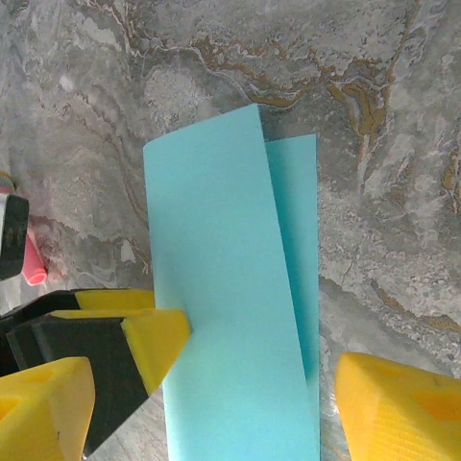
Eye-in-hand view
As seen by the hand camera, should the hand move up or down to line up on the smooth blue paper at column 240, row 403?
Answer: down
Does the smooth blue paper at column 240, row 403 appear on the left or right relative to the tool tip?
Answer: right
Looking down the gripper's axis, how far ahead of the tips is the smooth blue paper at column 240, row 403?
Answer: 60 millimeters
